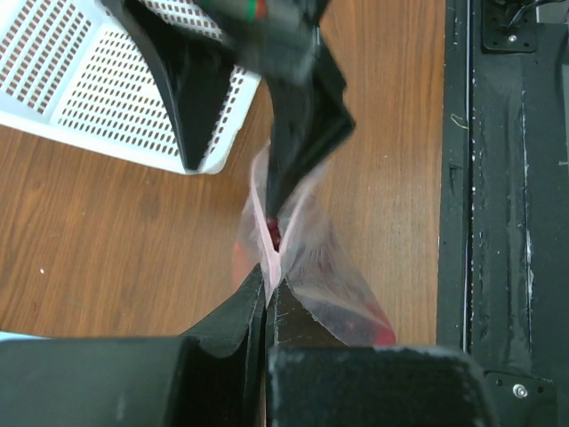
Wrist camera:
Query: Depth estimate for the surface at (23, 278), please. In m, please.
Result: Roughly 0.442 meters from the viewpoint.
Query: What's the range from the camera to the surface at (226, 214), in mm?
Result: About 444 millimeters from the camera.
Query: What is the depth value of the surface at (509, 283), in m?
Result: Approximately 0.393 meters.
